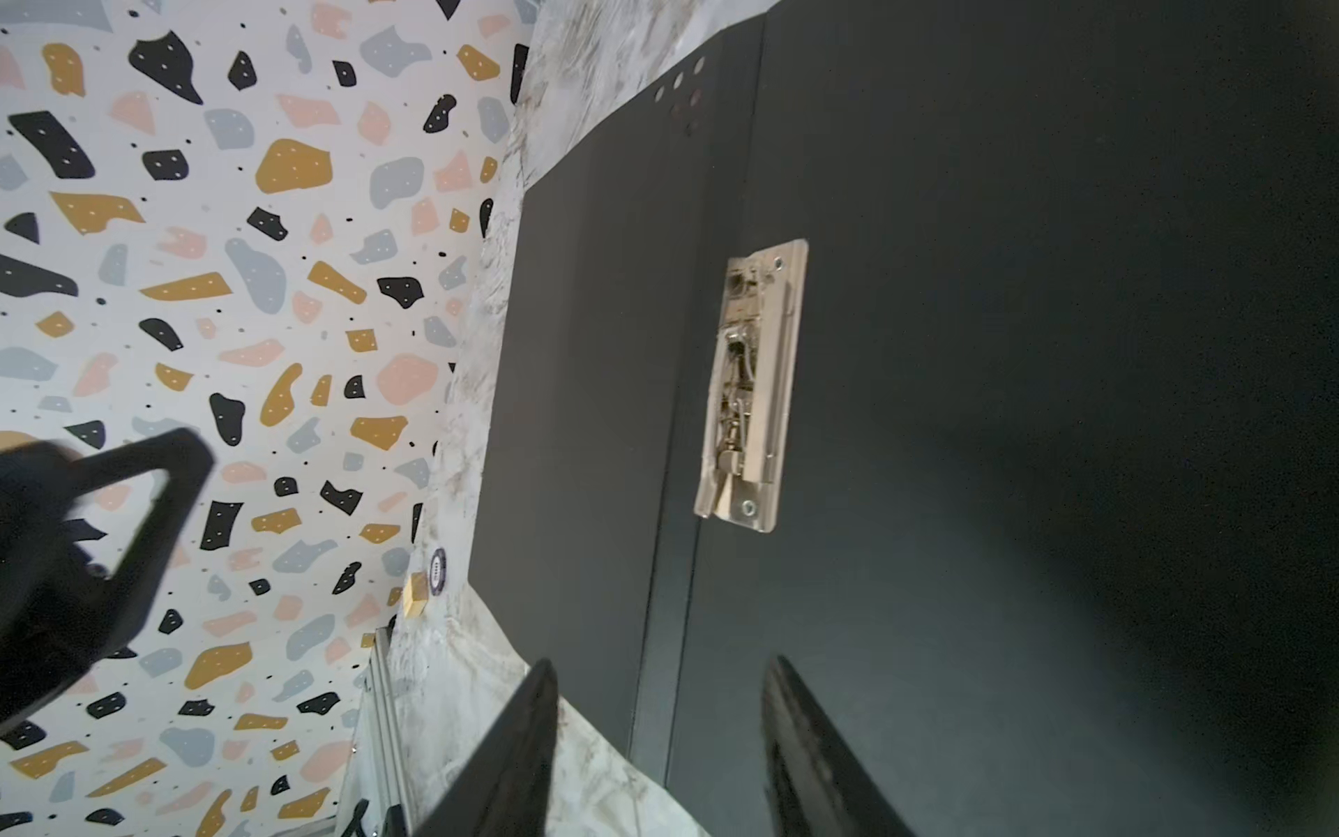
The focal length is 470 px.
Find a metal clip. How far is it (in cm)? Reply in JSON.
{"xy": [764, 277], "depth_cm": 17.7}
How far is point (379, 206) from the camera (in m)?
0.470
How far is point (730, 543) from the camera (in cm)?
17.3
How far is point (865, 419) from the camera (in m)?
0.141
